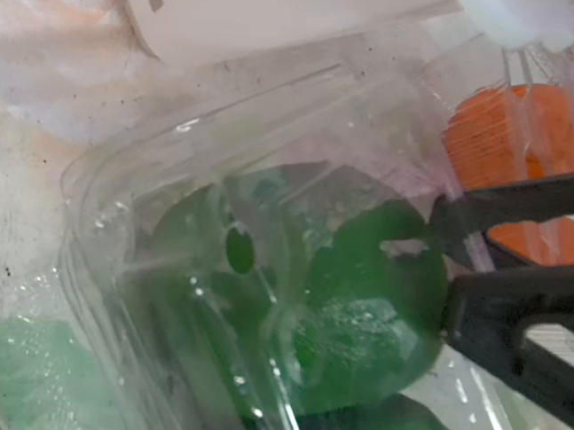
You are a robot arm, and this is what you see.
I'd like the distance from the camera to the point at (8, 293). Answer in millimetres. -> approx. 134 millimetres
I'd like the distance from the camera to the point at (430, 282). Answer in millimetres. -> approx. 162 millimetres
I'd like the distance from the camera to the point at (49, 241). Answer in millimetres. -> approx. 147 millimetres
